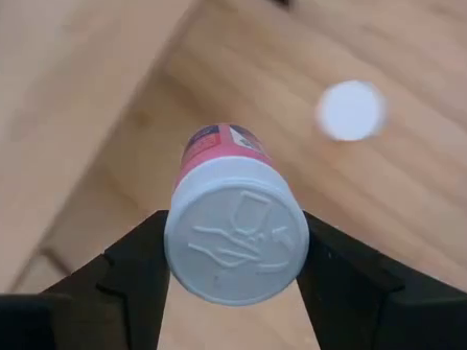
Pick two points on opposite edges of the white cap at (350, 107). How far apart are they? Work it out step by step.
Actual span ≈ 4.5 cm
Opposite edges: (350, 80), (350, 140)
Span in pixels = 140 - 80 = 60 px
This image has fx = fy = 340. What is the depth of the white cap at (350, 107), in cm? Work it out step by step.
Distance = focal length × actual span / span in pixels = 340 × 4.5 / 60 = 25.5 cm
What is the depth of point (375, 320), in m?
0.061
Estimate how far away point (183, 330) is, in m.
0.376
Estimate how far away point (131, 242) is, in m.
0.079
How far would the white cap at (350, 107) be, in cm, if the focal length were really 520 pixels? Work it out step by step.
Distance = focal length × actual span / span in pixels = 520 × 4.5 / 60 = 39.0 cm
